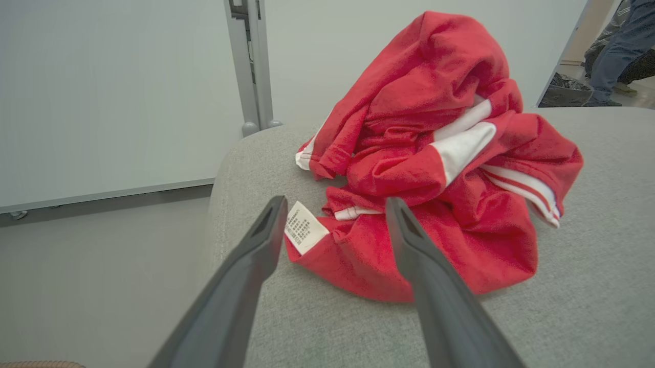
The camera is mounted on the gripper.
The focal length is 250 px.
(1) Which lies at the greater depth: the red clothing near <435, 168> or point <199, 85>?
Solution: point <199, 85>
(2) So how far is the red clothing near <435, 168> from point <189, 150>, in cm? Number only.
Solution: 66.0
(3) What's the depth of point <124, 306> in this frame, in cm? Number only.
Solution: 49.8
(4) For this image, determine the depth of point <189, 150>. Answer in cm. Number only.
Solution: 64.7
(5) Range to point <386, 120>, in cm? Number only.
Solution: 17.5
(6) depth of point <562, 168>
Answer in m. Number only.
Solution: 0.153
